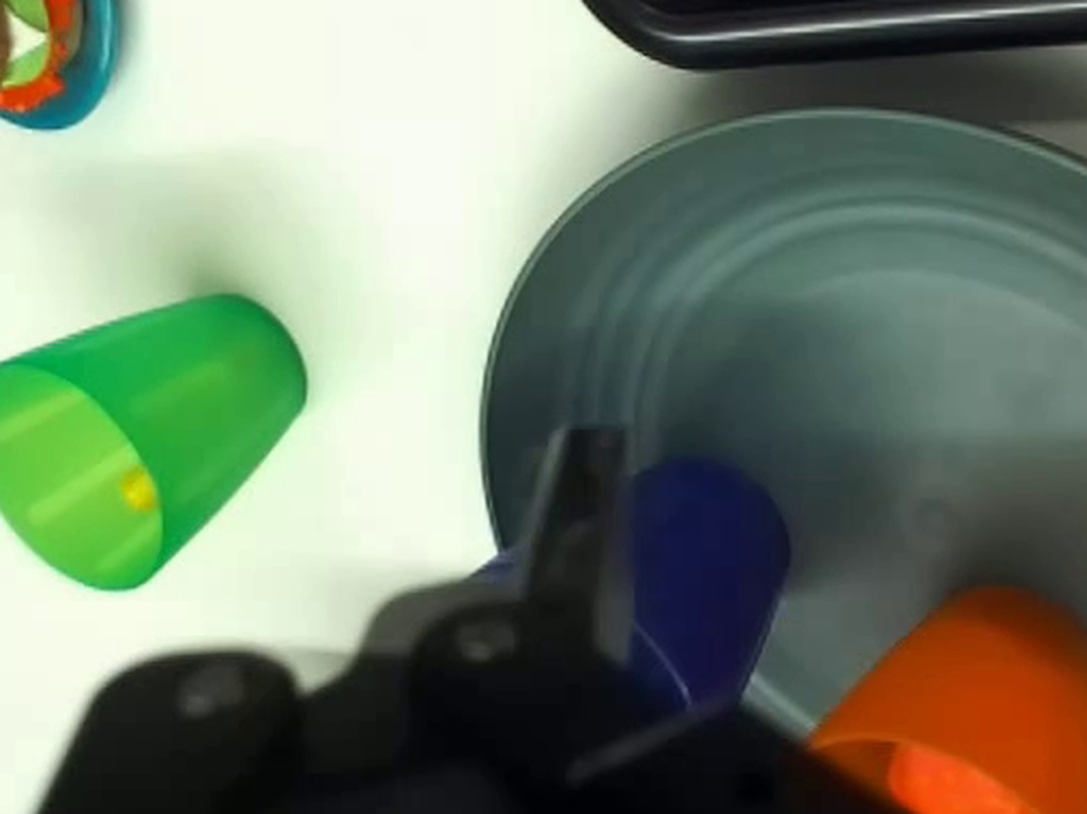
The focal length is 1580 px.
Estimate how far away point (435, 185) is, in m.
0.465
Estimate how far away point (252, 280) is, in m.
0.517
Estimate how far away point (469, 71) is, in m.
0.442
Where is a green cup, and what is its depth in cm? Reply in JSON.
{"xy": [129, 417], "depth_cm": 44.9}
